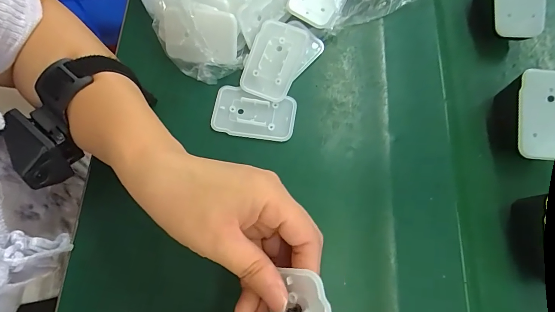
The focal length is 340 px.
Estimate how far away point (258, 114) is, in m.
0.285
